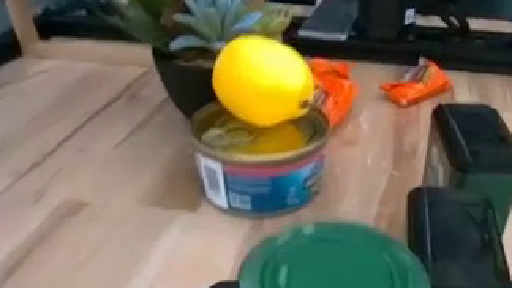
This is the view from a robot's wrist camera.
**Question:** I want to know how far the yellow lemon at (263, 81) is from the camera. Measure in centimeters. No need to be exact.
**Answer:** 29 centimeters.

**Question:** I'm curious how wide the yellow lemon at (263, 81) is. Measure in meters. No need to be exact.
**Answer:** 0.06 meters.

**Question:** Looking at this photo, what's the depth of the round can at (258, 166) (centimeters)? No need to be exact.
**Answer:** 29 centimeters.

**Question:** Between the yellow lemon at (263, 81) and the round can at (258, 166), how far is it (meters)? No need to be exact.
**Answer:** 0.05 meters.

